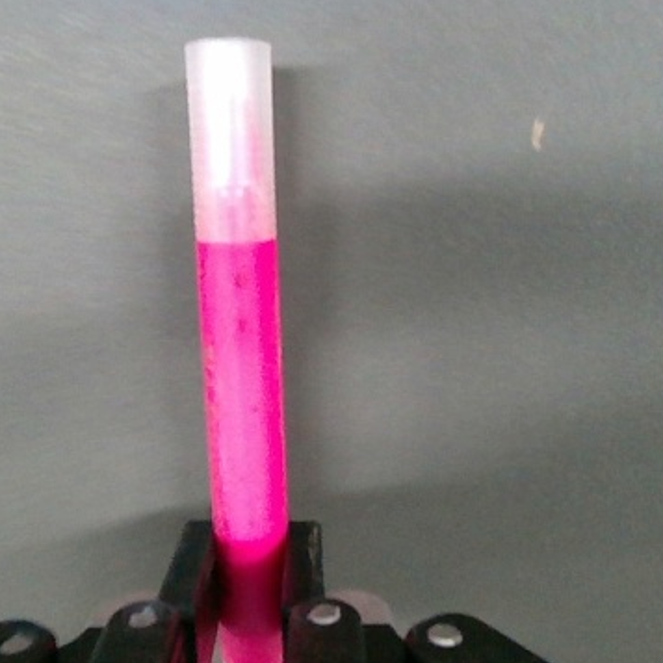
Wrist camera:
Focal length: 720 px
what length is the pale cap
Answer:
34 mm
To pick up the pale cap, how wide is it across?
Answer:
14 mm
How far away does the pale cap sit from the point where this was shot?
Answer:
123 mm
